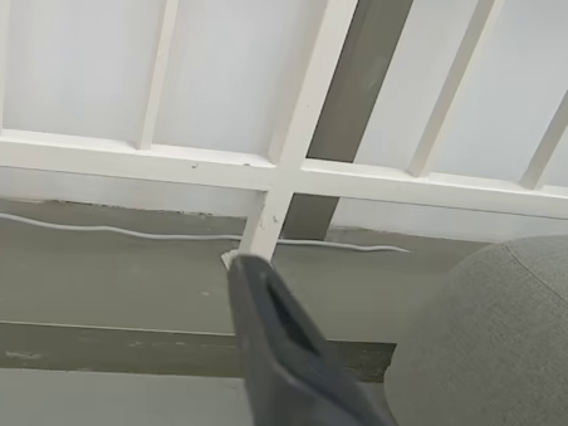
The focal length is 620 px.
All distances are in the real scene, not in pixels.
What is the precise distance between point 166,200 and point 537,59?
614 mm

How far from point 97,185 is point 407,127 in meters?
0.536

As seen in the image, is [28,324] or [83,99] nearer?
[28,324]

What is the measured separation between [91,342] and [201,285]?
0.646 feet

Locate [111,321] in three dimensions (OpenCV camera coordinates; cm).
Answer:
(-20.7, 13.4, 74.4)

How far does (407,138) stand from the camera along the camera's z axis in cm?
117.9

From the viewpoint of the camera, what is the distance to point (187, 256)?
93.1 centimetres

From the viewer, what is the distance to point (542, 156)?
3.307 ft

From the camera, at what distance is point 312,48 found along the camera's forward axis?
80.2cm

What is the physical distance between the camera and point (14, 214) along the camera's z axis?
881 millimetres

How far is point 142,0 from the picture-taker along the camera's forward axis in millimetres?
923

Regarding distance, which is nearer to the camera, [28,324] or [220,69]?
[28,324]

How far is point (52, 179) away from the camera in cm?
96.5

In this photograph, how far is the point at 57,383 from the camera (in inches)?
28.02

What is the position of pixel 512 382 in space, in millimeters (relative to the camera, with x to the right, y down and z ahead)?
(184, 143, 588)

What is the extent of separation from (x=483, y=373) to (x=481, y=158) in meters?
0.636

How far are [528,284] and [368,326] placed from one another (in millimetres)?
320

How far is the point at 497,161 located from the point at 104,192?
2.182 ft

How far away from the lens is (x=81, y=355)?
2.396 ft

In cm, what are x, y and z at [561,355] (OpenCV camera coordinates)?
(21.1, 11.3, 56.7)
